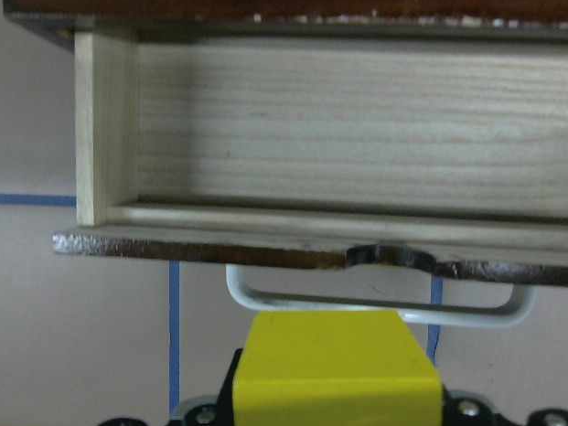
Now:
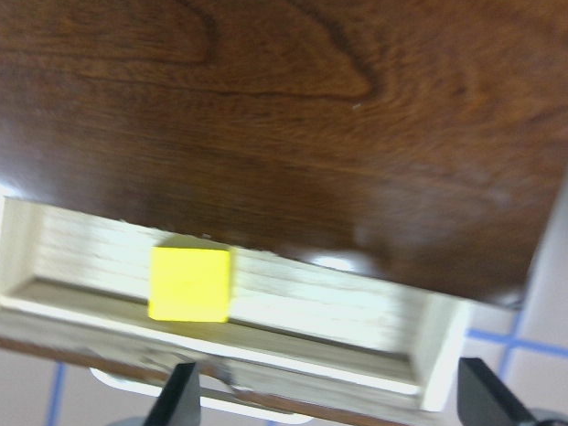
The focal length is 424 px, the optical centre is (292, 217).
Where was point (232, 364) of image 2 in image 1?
[417, 245]
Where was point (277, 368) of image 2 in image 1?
[477, 242]
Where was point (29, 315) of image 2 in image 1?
[144, 224]
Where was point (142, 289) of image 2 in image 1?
[268, 189]
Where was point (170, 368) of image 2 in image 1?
[341, 250]
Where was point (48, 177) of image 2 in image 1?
out of view
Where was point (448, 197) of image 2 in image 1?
out of view
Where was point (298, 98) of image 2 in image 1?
out of view
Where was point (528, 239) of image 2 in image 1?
out of view
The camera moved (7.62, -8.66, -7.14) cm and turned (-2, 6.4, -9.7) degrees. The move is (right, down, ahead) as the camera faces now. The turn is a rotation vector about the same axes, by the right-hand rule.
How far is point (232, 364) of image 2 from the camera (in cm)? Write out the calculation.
Match in image 1: (417, 245)
Lens distortion: small
Without the rotation = (417, 245) rotated by (2, -6.4, 9.7) degrees = (362, 246)
Disparity in x = 362 − 232 = 130 px
Pixels from centre = 362 − 292 = 70 px
Depth = (focal length × move right − pixels from centre × move ahead) ÷ disparity = (424 × 7.62 − 70 × (-7.14)) ÷ 130 = (3230.88 − (-499.8)) ÷ 130 = 3730.68 ÷ 130 = 28.7 cm
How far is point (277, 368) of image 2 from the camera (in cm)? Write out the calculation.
Match in image 1: (477, 242)
Lens distortion: small
Without the rotation = (477, 242) rotated by (2, -6.4, 9.7) degrees = (418, 252)
Disparity in x = 418 − 277 = 141 px
Pixels from centre = 418 − 292 = 126 px
Depth = (focal length × move right − pixels from centre × move ahead) ÷ disparity = (424 × 7.62 − 126 × (-7.14)) ÷ 141 = (3230.88 − (-899.64)) ÷ 141 = 4130.52 ÷ 141 = 29.3 cm
